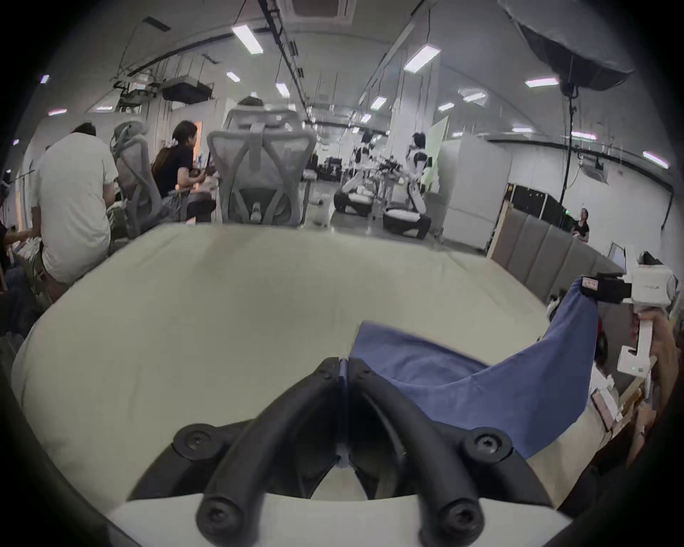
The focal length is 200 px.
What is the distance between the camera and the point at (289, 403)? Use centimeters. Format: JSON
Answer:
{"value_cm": 6.8}
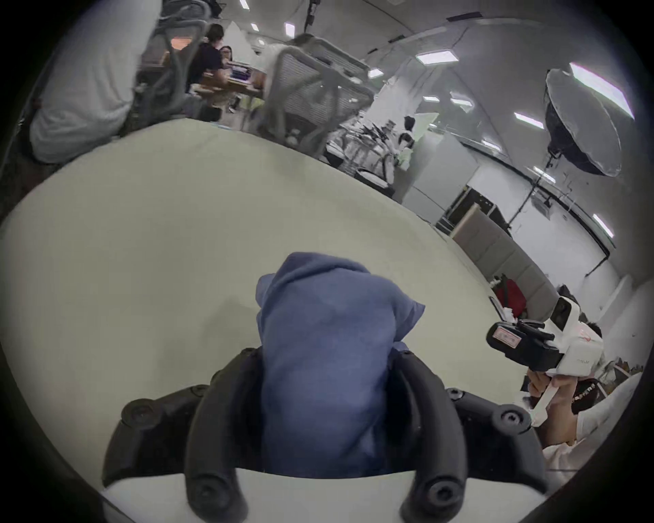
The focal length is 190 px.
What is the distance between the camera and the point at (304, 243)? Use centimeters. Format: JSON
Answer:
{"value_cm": 30.9}
